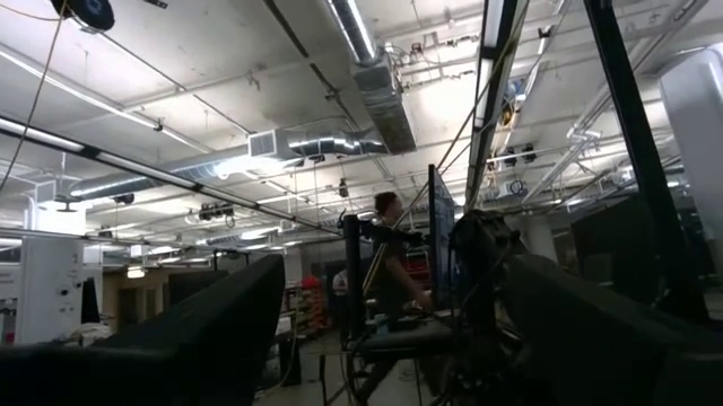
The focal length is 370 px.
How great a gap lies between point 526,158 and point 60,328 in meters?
5.514

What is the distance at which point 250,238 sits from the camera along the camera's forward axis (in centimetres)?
476.0

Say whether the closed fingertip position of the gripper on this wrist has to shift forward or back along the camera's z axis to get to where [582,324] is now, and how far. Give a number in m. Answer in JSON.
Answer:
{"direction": "back", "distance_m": 0.035}

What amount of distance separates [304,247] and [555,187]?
3.391m

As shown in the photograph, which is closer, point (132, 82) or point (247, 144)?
point (132, 82)

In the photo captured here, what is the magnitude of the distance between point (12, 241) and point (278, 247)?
8.791 feet

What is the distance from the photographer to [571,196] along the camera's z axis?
480.0 cm

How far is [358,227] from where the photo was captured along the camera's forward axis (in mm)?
1151

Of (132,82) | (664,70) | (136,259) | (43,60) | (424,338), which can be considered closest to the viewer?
(424,338)

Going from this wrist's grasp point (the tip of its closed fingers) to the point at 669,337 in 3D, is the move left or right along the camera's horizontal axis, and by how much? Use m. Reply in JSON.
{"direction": "right", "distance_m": 0.040}

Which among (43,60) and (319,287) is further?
(319,287)

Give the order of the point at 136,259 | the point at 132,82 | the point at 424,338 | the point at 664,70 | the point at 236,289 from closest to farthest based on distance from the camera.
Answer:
the point at 236,289
the point at 424,338
the point at 132,82
the point at 664,70
the point at 136,259

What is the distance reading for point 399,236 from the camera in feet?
4.283

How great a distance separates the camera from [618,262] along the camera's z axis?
3.473 meters

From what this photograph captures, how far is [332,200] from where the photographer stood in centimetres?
518.3

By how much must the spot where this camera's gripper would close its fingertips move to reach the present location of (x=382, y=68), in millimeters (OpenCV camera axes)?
(112, -982, 2433)

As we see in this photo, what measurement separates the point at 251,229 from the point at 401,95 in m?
2.818

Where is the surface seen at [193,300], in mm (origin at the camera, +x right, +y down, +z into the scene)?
(-35, 19, 75)

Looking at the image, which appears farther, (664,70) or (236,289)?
(664,70)

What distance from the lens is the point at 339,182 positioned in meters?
5.145

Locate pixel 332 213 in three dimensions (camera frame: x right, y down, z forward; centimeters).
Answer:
(-45.2, 10.3, 515.6)

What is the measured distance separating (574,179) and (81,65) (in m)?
5.374

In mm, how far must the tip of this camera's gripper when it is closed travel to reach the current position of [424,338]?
980

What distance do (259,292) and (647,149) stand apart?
30.07 inches

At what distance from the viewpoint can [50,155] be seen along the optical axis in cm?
337.2

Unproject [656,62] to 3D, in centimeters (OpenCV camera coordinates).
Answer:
(269.1, -132.8, 333.4)

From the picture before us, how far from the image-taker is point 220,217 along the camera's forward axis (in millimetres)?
4767
